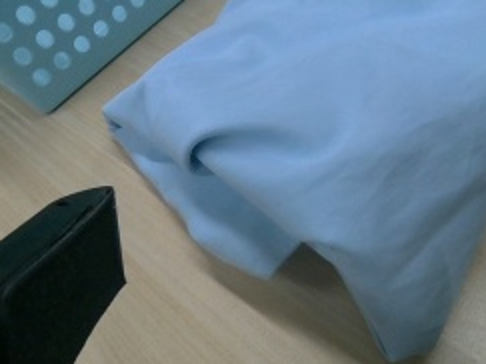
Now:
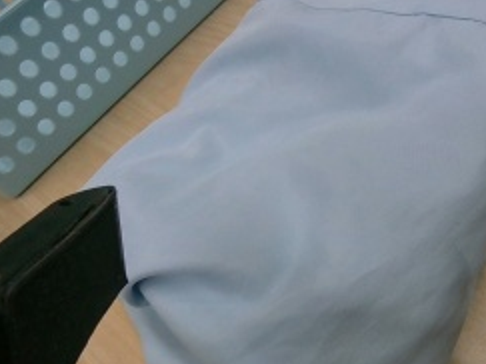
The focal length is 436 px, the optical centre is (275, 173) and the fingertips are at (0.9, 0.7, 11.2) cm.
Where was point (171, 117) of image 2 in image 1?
[207, 33]
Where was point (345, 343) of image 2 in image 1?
[401, 183]
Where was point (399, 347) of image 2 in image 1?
[448, 193]
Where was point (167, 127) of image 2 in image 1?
[207, 38]
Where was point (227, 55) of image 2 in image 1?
out of view
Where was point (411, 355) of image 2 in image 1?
[457, 204]
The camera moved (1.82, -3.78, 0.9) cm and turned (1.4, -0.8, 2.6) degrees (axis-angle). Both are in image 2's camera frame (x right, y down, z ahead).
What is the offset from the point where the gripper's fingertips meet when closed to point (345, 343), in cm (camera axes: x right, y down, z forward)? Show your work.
Same point in image 1: (401, 183)
Lens distortion: small
With the camera's turn undone = (401, 183) rotated by (-1.4, 0.8, -2.6) degrees = (408, 188)
Parallax in y = 188 − 343 = -155 px
Pixels from centre = 188 − 173 = 15 px
Depth = (focal length × move down − pixels from centre × move ahead) ÷ parallax = (436 × (-3.78) − 15 × 0.9) ÷ (-155) = (-1648.08 − 13.5) ÷ (-155) = -1661.58 ÷ (-155) = 10.7 cm
Right of the camera = (x − centre x) × depth ÷ focal length = (345 − 275) × 10.7 ÷ 436 = 1.7 cm
Down from the camera = (y − centre y) × depth ÷ focal length = (343 − 173) × 10.7 ÷ 436 = 4.2 cm
Offset = (right, down, depth) − fingertips = (1.7, 4.2, 10.7) − (0.9, 0.7, 11.2) = (0.8, 3.5, -0.5) cm
Would the fingertips close on that exact spot? no
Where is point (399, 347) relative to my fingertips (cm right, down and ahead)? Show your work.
Same point in image 1: (448, 193)
Lens distortion: small
With the camera's turn undone = (448, 193) rotated by (-1.4, 0.8, -2.6) degrees = (456, 196)
Parallax in y = 196 − 347 = -151 px
Pixels from centre = 196 − 173 = 23 px
Depth = (focal length × move down − pixels from centre × move ahead) ÷ parallax = (436 × (-3.78) − 23 × 0.9) ÷ (-151) = (-1648.08 − 20.7) ÷ (-151) = -1668.78 ÷ (-151) = 11.1 cm
Right of the camera = (x − centre x) × depth ÷ focal length = (399 − 275) × 11.1 ÷ 436 = 3.2 cm
Down from the camera = (y − centre y) × depth ÷ focal length = (347 − 173) × 11.1 ÷ 436 = 4.4 cm
Offset = (right, down, depth) − fingertips = (3.2, 4.4, 11.1) − (0.9, 0.7, 11.2) = (2.3, 3.7, -0.1) cm
Would the fingertips close on that exact spot? no
